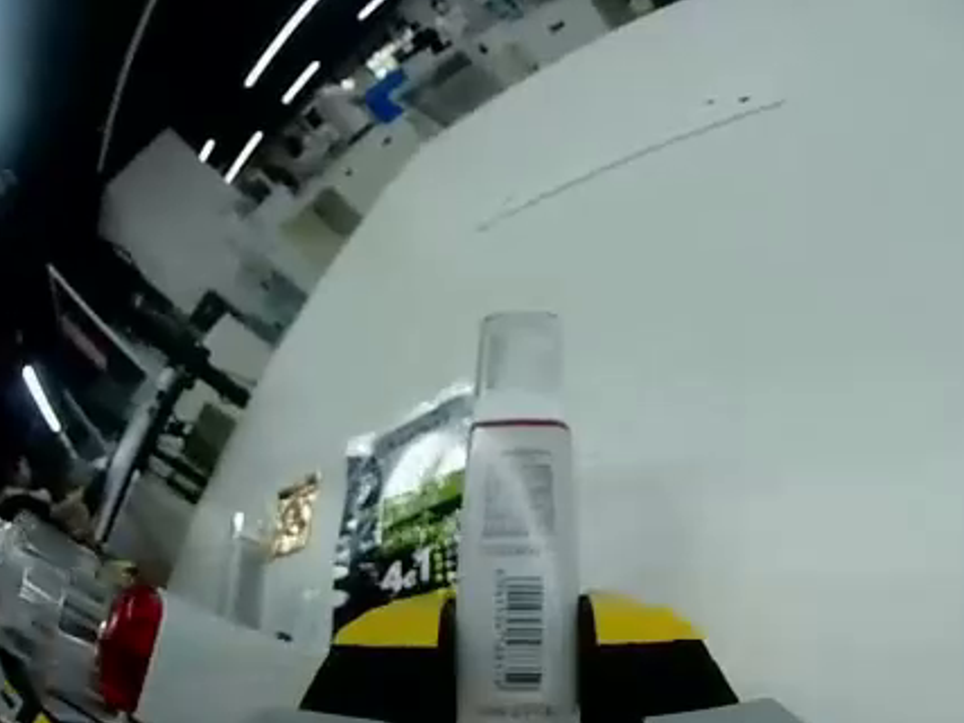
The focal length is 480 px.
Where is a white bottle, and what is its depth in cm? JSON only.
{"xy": [520, 523], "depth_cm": 10.7}
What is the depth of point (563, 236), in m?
0.321
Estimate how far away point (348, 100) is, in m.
3.733
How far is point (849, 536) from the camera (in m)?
0.114
